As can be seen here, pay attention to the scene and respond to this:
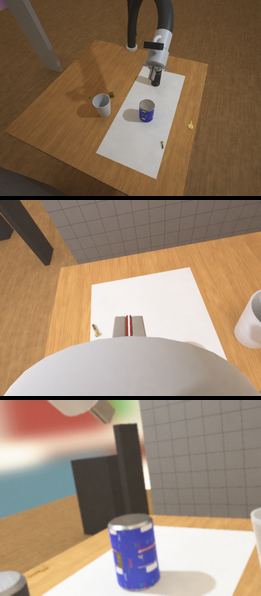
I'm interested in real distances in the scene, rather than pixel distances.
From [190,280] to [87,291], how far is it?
0.959 feet

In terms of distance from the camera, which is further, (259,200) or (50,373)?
(259,200)

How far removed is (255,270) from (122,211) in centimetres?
43.9

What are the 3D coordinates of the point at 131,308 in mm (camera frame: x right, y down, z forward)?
(4, 27, 436)

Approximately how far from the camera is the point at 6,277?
1790 millimetres

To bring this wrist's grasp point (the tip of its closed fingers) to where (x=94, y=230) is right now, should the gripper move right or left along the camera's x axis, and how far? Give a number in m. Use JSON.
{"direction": "left", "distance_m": 0.132}

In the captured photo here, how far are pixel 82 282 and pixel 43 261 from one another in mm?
1468

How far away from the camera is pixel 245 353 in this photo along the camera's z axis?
0.34 m

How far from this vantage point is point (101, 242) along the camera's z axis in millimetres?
671

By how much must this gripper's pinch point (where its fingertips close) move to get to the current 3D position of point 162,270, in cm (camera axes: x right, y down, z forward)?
(9.3, -10.1, 37.6)

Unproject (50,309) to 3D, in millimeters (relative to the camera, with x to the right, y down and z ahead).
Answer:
(-701, 100, 1474)

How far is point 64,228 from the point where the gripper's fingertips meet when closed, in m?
0.61

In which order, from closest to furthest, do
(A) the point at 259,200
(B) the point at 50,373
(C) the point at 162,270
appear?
(B) the point at 50,373 → (C) the point at 162,270 → (A) the point at 259,200

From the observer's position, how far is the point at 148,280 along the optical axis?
47.4 cm

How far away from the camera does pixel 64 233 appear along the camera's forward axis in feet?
2.04

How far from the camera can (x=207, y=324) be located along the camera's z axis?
1.260 ft

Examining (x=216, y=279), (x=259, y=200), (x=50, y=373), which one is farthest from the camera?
(x=259, y=200)

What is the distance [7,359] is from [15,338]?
0.543 ft

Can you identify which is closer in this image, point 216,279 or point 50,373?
point 50,373

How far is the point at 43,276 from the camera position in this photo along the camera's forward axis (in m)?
1.71

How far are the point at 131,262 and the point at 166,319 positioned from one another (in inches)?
8.58

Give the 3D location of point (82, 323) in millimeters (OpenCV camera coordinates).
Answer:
(-124, 65, 436)

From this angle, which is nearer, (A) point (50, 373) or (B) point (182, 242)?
(A) point (50, 373)

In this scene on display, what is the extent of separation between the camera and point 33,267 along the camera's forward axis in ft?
5.92

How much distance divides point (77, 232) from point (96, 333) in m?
0.41

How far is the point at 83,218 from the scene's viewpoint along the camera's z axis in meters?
0.58

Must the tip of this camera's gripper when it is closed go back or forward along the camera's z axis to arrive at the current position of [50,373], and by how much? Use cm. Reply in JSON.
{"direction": "back", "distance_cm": 7.9}
